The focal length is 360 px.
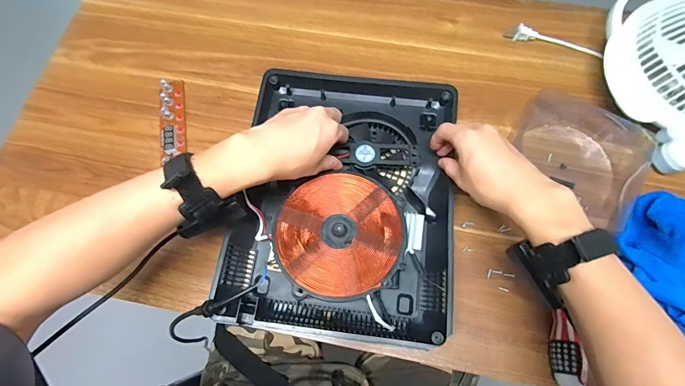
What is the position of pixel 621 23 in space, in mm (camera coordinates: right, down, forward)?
(416, -252, 535)

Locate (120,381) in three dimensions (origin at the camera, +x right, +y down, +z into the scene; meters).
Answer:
(-0.352, 0.299, 0.569)

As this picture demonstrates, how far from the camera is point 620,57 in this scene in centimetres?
50.5

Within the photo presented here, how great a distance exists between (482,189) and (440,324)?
6.15 inches

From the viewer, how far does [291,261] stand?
0.421 metres

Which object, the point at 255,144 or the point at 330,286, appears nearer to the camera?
the point at 255,144

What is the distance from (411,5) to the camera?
2.013 feet

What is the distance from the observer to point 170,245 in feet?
1.633

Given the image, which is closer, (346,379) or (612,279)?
(612,279)

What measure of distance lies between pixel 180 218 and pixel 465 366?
0.363 m

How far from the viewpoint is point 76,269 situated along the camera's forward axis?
0.943 ft

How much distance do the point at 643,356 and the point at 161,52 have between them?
706mm

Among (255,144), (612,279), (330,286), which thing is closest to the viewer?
(612,279)

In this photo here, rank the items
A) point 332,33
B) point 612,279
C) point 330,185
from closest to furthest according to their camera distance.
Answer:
point 612,279, point 330,185, point 332,33

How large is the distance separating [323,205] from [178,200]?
17.6 cm

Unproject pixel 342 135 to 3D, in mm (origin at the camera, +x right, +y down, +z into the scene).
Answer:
(0, -66, 412)

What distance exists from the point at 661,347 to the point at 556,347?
0.172 metres

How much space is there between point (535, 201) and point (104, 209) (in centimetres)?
37.3

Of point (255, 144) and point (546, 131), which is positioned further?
point (546, 131)

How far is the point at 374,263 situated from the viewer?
1.360 feet

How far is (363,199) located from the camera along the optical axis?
1.462ft

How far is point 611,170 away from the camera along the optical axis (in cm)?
50.8

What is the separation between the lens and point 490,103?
554 millimetres
